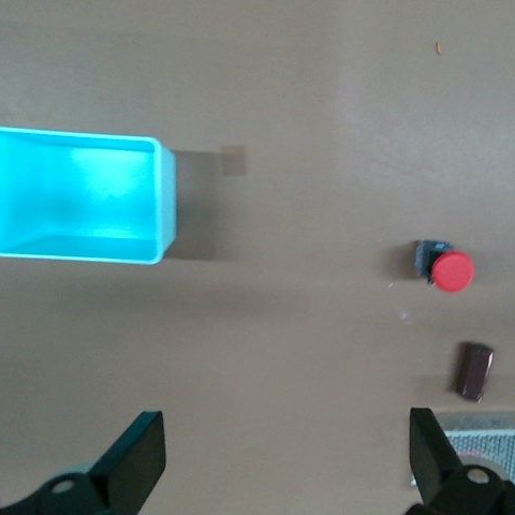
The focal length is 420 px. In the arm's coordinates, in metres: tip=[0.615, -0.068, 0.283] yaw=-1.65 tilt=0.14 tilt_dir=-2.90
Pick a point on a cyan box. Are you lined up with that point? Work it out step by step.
Cyan box: at (77, 195)
Where the gripper would land: (293, 260)
Offset right in the picture: about -0.220 m
Offset up in the picture: about 0.075 m
Picture right, in the arm's axes = (cos(yaw), sin(yaw)) = (cos(-1.65), sin(-1.65)) = (-0.079, -0.997)
Picture up, in the arm's axes = (-sin(yaw), cos(yaw)) = (0.997, -0.079)
Move = offset right * picture right + offset up * picture up = -0.220 * (-0.079, -0.997) + 0.075 * (0.997, -0.079) = (0.092, 0.213) m
Target = tip + move = (0.615, -0.068) + (0.092, 0.213) = (0.707, 0.145) m
Distance to move = sqrt(0.092^2 + 0.213^2) = 0.232 m
Lined up (within 0.02 m)? 0.232 >= 0.02, so no
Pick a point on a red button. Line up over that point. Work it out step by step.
Red button: at (452, 270)
Where the gripper would land: (293, 260)
Offset right in the picture: about 0.150 m
Offset up in the picture: about 0.000 m
Picture right, in the arm's axes = (cos(yaw), sin(yaw)) = (cos(-1.65), sin(-1.65)) = (-0.079, -0.997)
Picture up, in the arm's axes = (-sin(yaw), cos(yaw)) = (0.997, -0.079)
Move = offset right * picture right + offset up * picture up = 0.150 * (-0.079, -0.997) + 0.000 * (0.997, -0.079) = (-0.012, -0.150) m
Target = tip + move = (0.615, -0.068) + (-0.012, -0.150) = (0.603, -0.218) m
Distance to move = sqrt((-0.012)^2 + (-0.150)^2) = 0.150 m
Lined up to begin with (within 0.02 m)? 0.150 >= 0.02, so no
